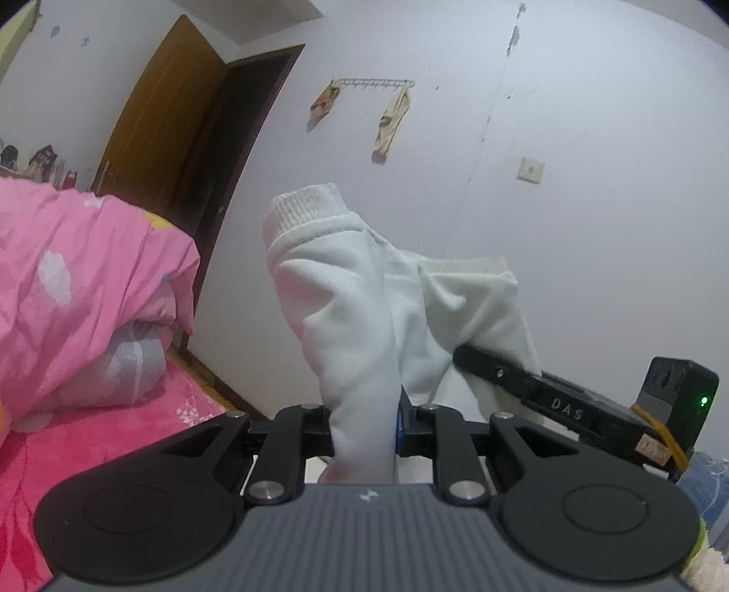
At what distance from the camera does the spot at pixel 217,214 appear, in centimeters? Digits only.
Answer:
174.4
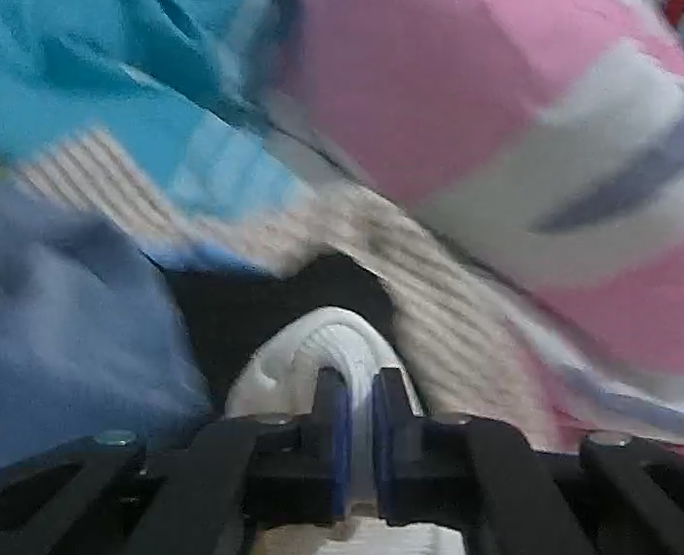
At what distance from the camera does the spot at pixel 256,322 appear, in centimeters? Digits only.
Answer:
35.4
